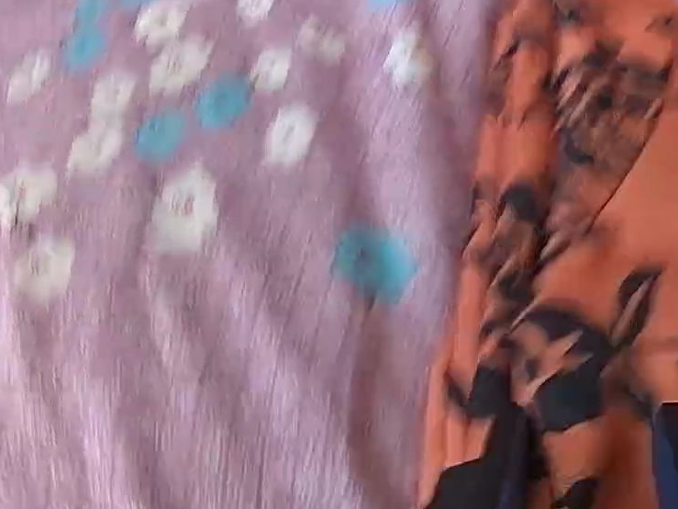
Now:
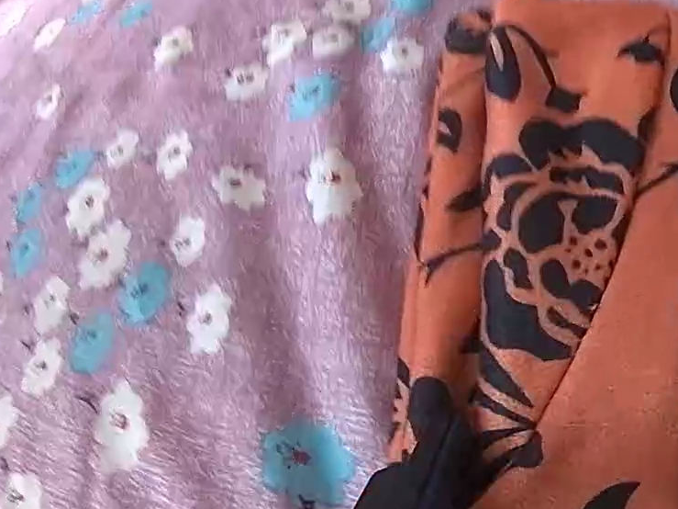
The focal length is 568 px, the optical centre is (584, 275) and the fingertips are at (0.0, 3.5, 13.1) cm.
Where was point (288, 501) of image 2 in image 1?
[354, 291]
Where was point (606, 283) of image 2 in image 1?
[641, 166]
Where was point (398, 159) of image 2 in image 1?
[461, 56]
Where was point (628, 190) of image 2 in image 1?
[652, 111]
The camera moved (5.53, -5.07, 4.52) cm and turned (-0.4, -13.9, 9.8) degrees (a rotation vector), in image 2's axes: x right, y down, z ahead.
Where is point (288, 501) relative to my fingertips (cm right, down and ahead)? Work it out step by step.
Match in image 1: (354, 291)
Lens distortion: too large to triangulate
Estimated depth ≈ 13.6 cm
Right of the camera ≈ -8.4 cm
Down from the camera ≈ 6.4 cm
Offset = (right, down, depth) - fingertips = (-8.4, 6.4, 13.6) - (0.0, 3.5, 13.1) = (-8.4, 2.9, 0.5) cm
If I closed now, would that point be between the fingertips? no
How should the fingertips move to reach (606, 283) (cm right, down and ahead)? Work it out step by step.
Match in image 1: (641, 166)
Lens distortion: small
With the camera's turn undone = (641, 166) rotated by (0.4, 13.9, -9.8) degrees = (765, 135)
Parallax in x = 765 - 606 = 159 px
Pixels from centre = 765 - 584 = 181 px
Depth = (focal length · move right - pixels from centre · move ahead) / parallax = (568 · 5.53 - 181 · 4.52) / 159 = (3141.04 - 818.12) / 159 = 2322.92 / 159 = 14.6 cm
Right of the camera = (x - centre x) · depth / focal length = (606 - 584) · 14.6 / 568 = 0.6 cm
Down from the camera = (y - centre y) · depth / focal length = (283 - 275) · 14.6 / 568 = 0.2 cm
Offset = (right, down, depth) - fingertips = (0.6, 0.2, 14.6) - (0.0, 3.5, 13.1) = (0.6, -3.3, 1.5) cm
If I closed now, would that point be between the fingertips? no
